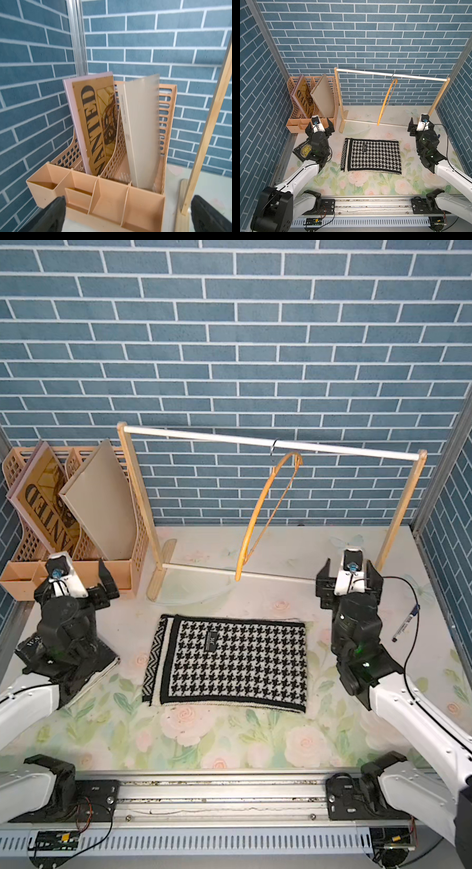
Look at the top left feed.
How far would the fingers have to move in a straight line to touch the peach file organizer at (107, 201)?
About 28.1 cm.
